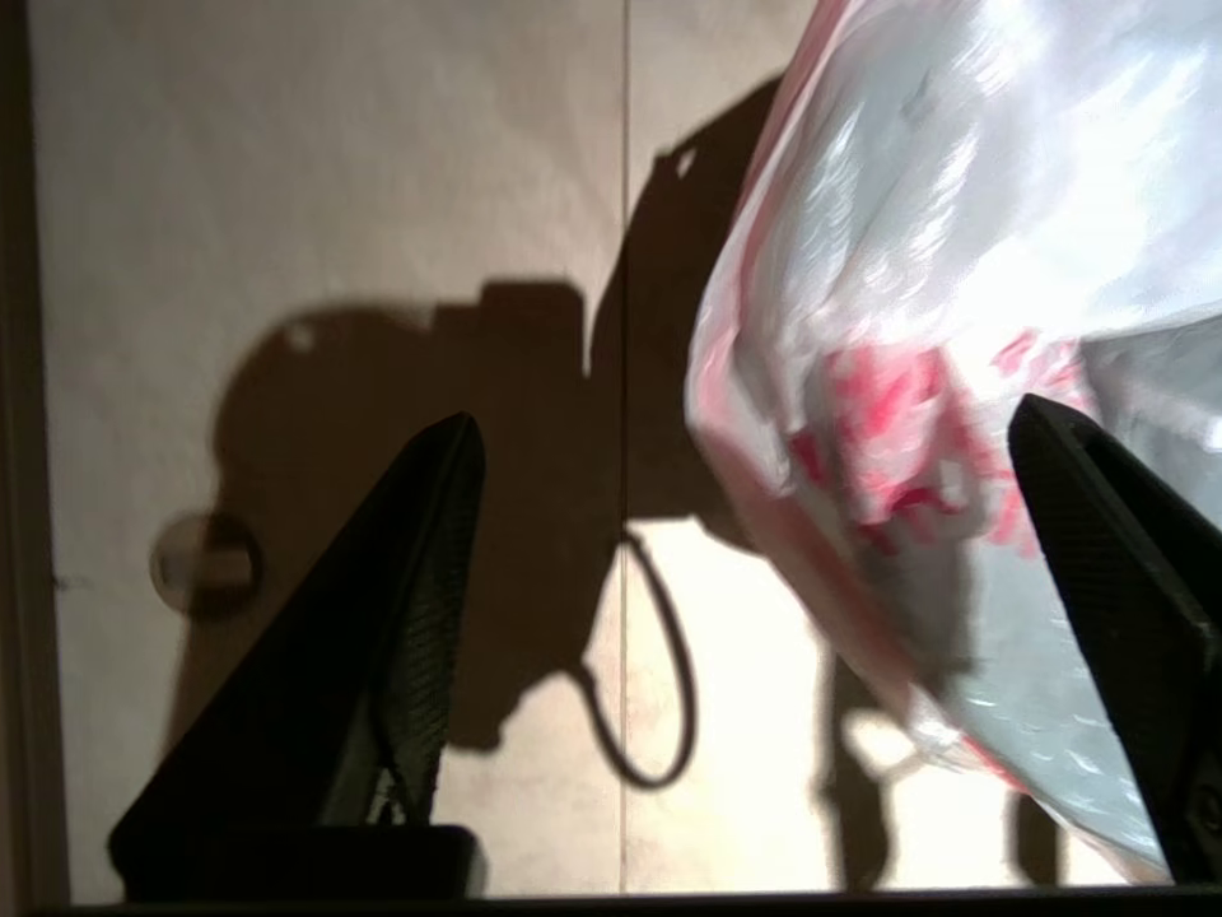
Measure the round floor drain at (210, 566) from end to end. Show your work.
Actual size: about 5.9 cm
Edge pixels: (150, 566), (261, 566)
Size in the image = 261 - 150 = 111 px
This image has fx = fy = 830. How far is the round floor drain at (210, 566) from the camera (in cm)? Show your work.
Distance = focal length * actual size / size in the image = 830 * 5.9 / 111 = 44.1 cm
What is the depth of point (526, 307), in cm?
43.5
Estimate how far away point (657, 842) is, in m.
0.464
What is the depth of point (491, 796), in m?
0.459
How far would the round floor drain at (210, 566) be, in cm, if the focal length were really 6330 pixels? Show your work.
Distance = focal length * actual size / size in the image = 6330 * 5.9 / 111 = 336.5 cm
